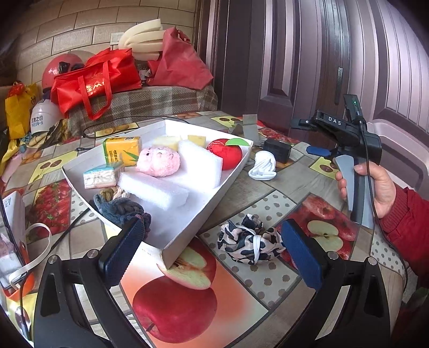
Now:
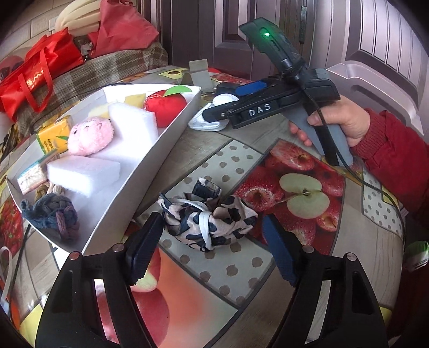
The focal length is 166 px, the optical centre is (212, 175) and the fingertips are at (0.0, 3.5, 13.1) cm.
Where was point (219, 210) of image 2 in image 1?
[266, 234]
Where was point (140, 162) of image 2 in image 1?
[213, 195]
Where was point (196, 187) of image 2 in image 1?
[245, 220]
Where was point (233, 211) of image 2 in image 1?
[273, 237]
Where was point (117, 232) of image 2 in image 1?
[185, 243]
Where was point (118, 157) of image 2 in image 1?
[184, 185]
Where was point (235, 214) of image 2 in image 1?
[274, 239]
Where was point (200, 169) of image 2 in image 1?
[250, 209]
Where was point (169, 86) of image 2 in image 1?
[229, 136]
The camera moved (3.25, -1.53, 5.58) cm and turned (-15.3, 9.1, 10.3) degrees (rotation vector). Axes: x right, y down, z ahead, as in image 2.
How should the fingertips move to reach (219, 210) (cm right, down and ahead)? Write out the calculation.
Match in image 1: (266, 234)
Lens distortion: too large to triangulate
Depth ≈ 10.7 cm
Right of the camera = (x − centre x) × depth / focal length = (219 − 212) × 10.7 / 166 = 0.5 cm
Down from the camera = (y − centre y) × depth / focal length = (210 − 175) × 10.7 / 166 = 2.3 cm
From the fingertips = (right, down, depth) − fingertips = (0.5, 2.3, 10.7) − (0.0, 3.5, 13.1) = (0.5, -1.2, -2.4) cm
If I closed now, would that point be between the fingertips? maybe
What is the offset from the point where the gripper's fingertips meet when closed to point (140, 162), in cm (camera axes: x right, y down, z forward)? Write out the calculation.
Match in image 1: (213, 195)
Lens distortion: too large to triangulate
Depth ≈ 12.9 cm
Right of the camera ≈ -6.1 cm
Down from the camera ≈ -1.1 cm
From the fingertips = (right, down, depth) − fingertips = (-6.1, -1.1, 12.9) − (0.0, 3.5, 13.1) = (-6.1, -4.6, -0.2) cm
If I closed now, would that point be between the fingertips? no
